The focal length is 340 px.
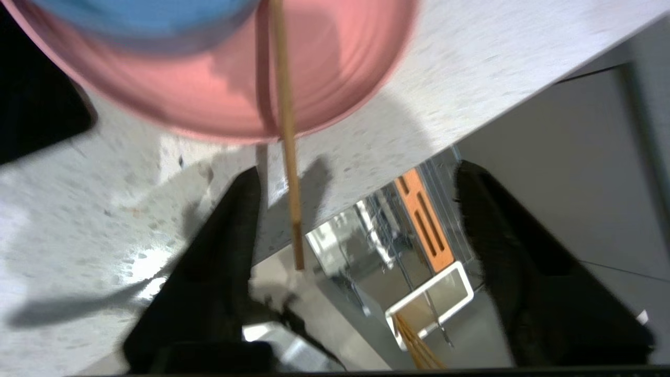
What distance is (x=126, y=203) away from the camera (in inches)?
6.48

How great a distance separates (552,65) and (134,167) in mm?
275

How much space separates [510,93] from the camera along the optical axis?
9.10 inches

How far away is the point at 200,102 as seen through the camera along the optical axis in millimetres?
164

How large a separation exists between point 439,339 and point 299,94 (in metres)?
0.54

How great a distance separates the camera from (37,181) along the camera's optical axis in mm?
154

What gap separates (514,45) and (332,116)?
0.482ft

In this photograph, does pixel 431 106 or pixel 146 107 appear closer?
pixel 146 107

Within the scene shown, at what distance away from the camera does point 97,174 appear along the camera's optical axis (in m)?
0.16

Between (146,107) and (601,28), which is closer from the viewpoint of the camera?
(146,107)

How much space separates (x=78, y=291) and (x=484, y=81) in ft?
0.85

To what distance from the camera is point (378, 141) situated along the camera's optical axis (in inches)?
8.08

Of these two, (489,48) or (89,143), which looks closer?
(89,143)

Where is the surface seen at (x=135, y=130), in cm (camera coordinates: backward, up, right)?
(-16.5, 3.0, -9.7)

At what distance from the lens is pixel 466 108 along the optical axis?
0.22 meters

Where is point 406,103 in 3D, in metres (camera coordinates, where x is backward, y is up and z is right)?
(-0.210, 0.054, 0.044)

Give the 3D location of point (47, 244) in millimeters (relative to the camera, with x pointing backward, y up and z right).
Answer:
(-155, -24, -132)

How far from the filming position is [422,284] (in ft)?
1.95

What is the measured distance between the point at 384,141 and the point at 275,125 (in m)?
0.07

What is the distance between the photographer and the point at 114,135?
0.16 meters
